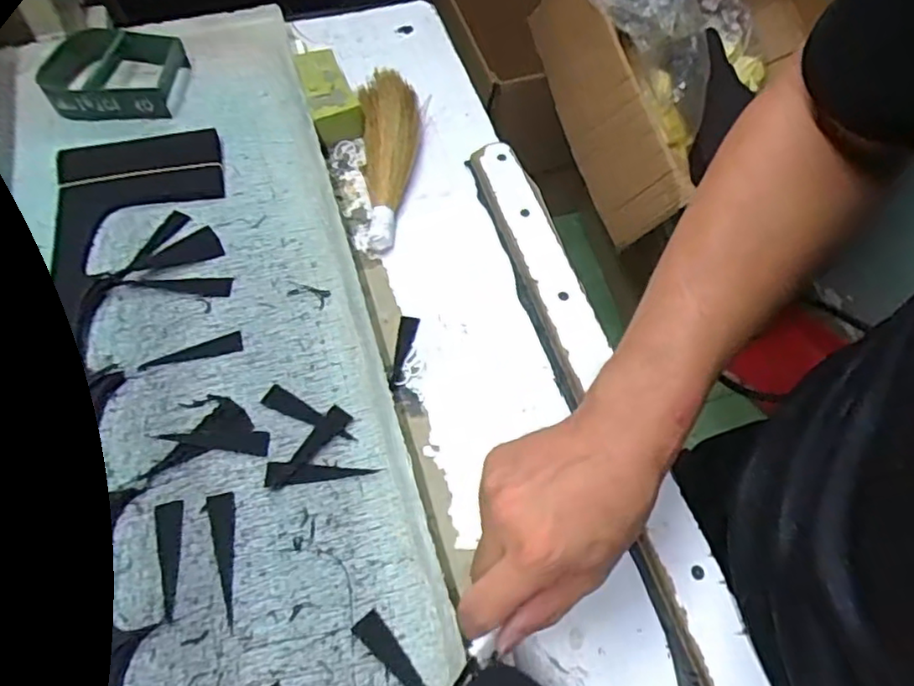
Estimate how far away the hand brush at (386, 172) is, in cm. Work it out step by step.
Opposite edges: (380, 69), (391, 250)
Physical size across the view ≈ 15.6 cm
Size in pixels = √((391 - 380)² + (250 - 69)²) = 181 px
Focal length ≈ 630 px
Distance from the camera = focal length × physical size / size in pixels = 630 × 15.6 / 181 = 54.3 cm
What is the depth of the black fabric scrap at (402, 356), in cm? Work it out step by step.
Opposite edges: (410, 316), (394, 391)
Physical size across the view ≈ 5.6 cm
Size in pixels = √((410 - 394)² + (391 - 316)²) = 77 px
Distance from the camera = focal length × physical size / size in pixels = 630 × 5.6 / 77 = 45.8 cm
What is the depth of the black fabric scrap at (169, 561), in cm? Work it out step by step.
Opposite edges: (169, 502), (169, 623)
Physical size across the view ≈ 6.9 cm
Size in pixels = 623 - 502 = 121 px
Distance from the camera = focal length × physical size / size in pixels = 630 × 6.9 / 121 = 35.9 cm
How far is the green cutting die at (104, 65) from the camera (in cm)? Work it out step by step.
Opposite edges: (38, 69), (188, 68)
Physical size across the view ≈ 12.9 cm
Size in pixels = √((188 - 38)² + (69 - 68)²) = 150 px
Distance from the camera = focal length × physical size / size in pixels = 630 × 12.9 / 150 = 54.2 cm
